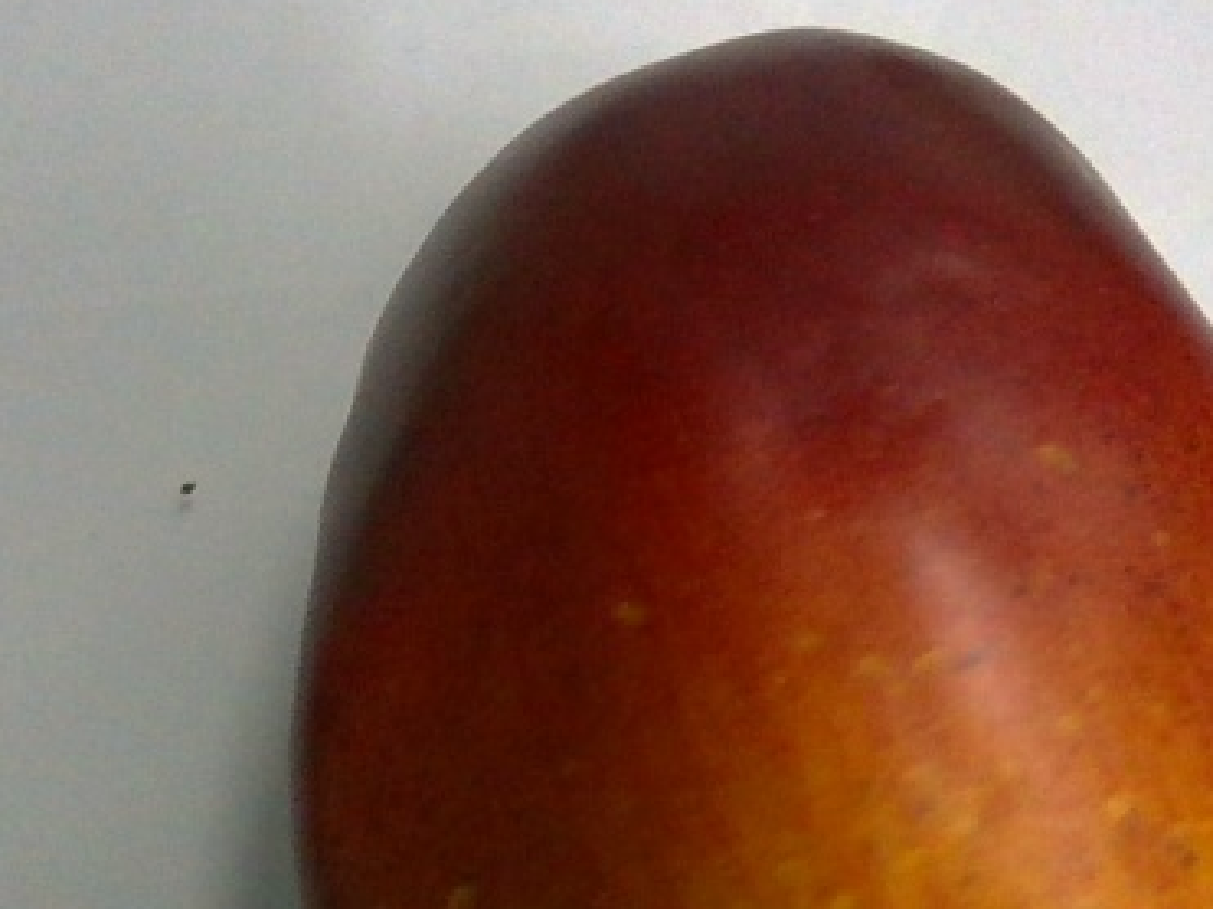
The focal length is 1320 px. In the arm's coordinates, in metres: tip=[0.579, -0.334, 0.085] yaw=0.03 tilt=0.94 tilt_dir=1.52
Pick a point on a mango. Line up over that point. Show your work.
Mango: pixel (904, 747)
Where the gripper would land: (852, 871)
Error right in the image ≈ -0.005 m (measured in the arm's xy plane; from this camera angle, the point appears right of the landing spot)
Error up in the image ≈ -0.003 m
Image right, in the arm's axes = (cos(yaw), sin(yaw)) = (cos(0.03), sin(0.03)) = (1.000, 0.030)
Image up, in the arm's axes = (-sin(yaw), cos(yaw)) = (-0.030, 1.000)
Move = error right · image right + error up · image up = -0.005 · (1.000, 0.030) + (-0.003) · (-0.030, 1.000) = (-0.005, -0.003) m
New position = tip + move = (0.579, -0.334) + (-0.005, -0.003) = (0.574, -0.337) m
Distance to move = √((-0.005)² + (-0.003)²) = 0.006 m
Lined up already (within 0.02 m)? 0.006 < 0.02, so yes
